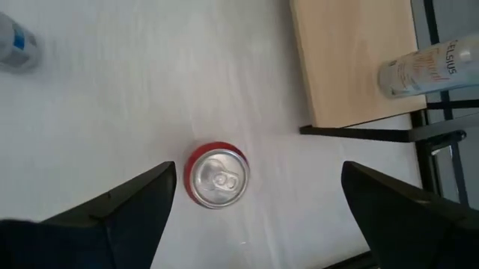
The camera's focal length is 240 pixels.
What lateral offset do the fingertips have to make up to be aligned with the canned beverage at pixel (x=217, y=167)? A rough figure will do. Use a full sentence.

Centering the tool tip on the canned beverage at pixel (x=217, y=167) calls for a sideways translation of 3 centimeters to the left.

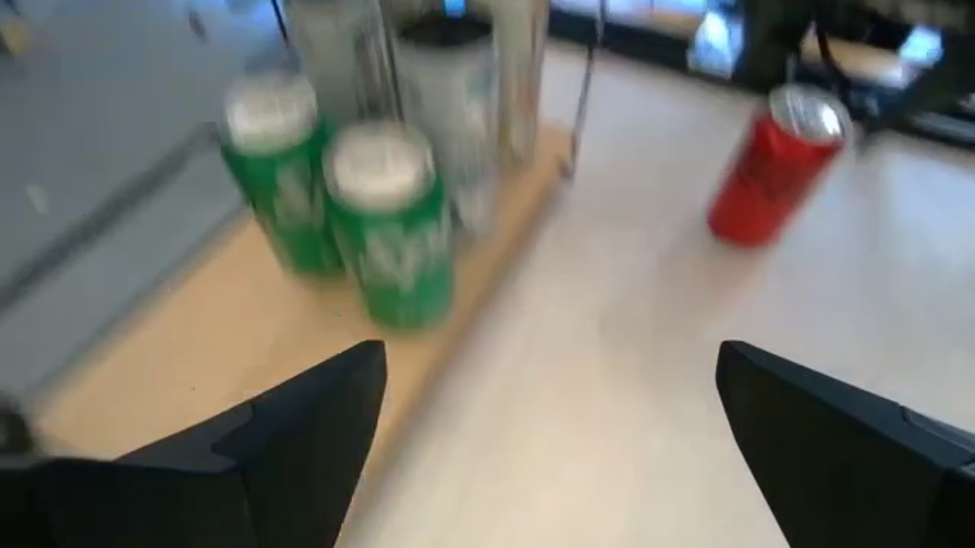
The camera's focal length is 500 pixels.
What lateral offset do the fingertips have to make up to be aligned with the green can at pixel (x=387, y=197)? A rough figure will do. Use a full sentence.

Centering the tool tip on the green can at pixel (x=387, y=197) calls for a sideways translation of 6 centimeters to the left.

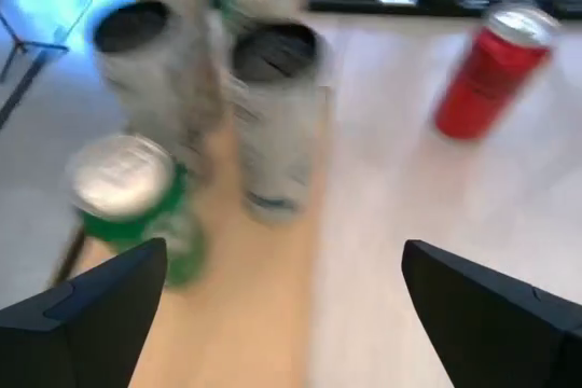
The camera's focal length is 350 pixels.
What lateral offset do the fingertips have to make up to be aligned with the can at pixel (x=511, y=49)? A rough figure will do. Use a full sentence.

Centering the tool tip on the can at pixel (x=511, y=49) calls for a sideways translation of 22 centimeters to the right.

